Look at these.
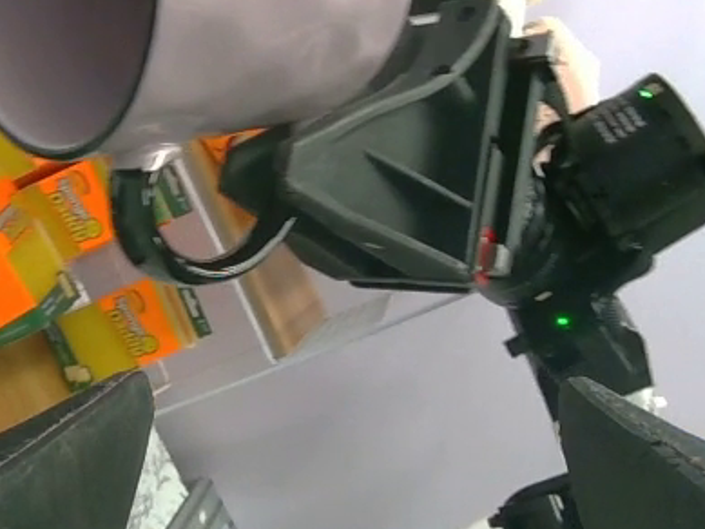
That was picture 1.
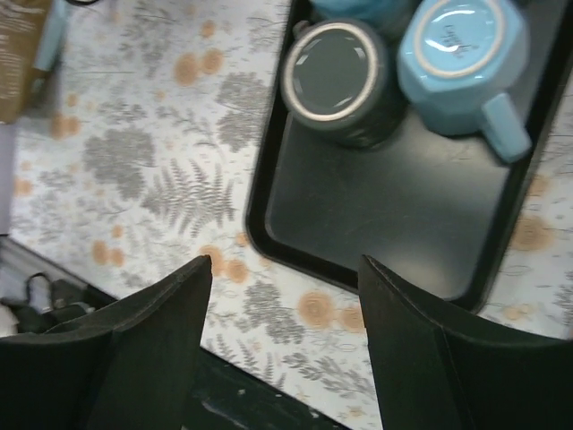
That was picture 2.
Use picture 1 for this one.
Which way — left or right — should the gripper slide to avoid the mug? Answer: right
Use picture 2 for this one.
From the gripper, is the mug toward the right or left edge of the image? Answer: right
